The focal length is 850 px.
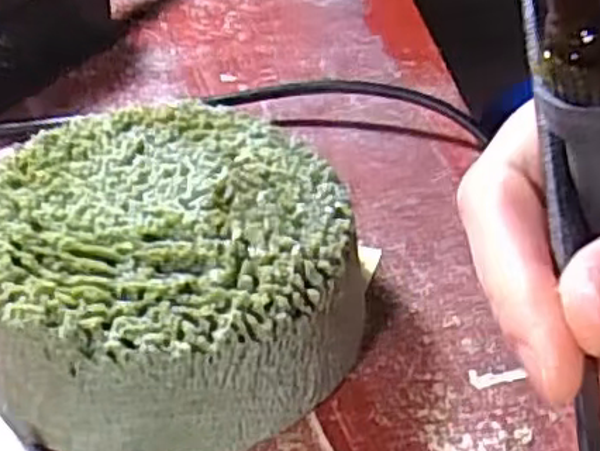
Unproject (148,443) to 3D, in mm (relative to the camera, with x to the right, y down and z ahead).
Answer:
(-38, 55, 214)

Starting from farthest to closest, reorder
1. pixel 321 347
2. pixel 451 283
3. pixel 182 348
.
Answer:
pixel 451 283 → pixel 321 347 → pixel 182 348

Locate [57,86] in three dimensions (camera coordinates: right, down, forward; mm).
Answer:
(-94, -53, 344)

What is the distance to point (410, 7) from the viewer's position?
0.412 m

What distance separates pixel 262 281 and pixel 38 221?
60 millimetres

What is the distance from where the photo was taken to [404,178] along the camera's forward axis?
1.031ft

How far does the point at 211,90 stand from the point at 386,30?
0.305 feet

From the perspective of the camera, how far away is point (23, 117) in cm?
32.6

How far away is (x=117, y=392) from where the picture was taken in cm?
20.5

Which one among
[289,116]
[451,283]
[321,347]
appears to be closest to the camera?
[321,347]

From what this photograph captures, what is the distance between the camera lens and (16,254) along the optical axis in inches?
8.51

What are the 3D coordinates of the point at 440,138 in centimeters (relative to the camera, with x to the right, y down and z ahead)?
(5.5, -3.4, 33.3)

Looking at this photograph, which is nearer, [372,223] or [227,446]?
[227,446]

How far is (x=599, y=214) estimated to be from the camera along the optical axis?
156 mm

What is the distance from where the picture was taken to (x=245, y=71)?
1.198 ft

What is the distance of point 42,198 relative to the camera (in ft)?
0.757

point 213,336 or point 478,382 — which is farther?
point 478,382

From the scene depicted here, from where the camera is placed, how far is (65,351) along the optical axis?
0.203 m

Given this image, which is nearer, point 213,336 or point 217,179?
point 213,336

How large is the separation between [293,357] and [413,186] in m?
0.114

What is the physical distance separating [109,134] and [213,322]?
76 mm

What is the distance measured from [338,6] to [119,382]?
25.6 centimetres

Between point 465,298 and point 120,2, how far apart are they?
0.742 ft
